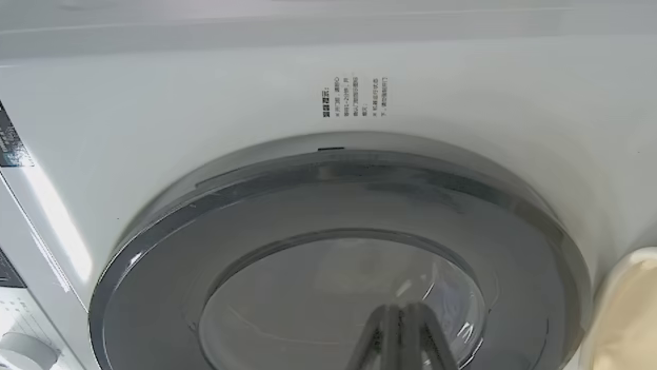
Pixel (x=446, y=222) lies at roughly 40.5 centimetres from the camera.
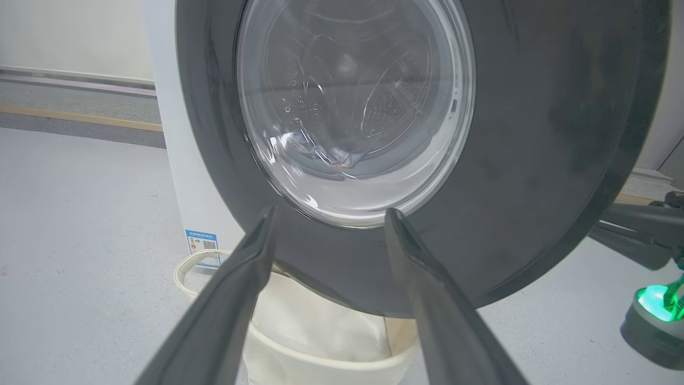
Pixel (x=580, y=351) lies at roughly 59.8 centimetres from the camera.
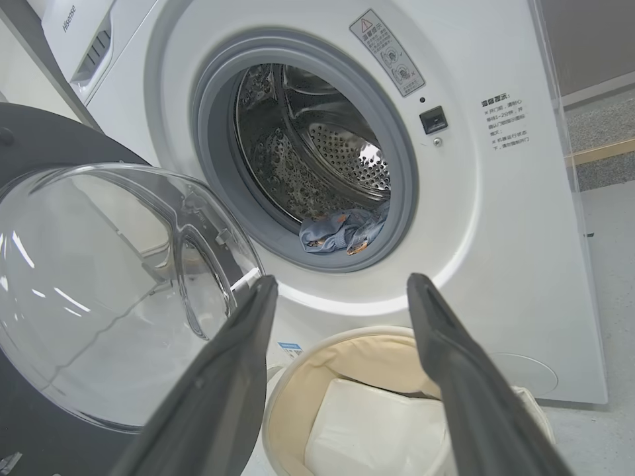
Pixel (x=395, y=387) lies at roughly 54.3 centimetres from the camera.
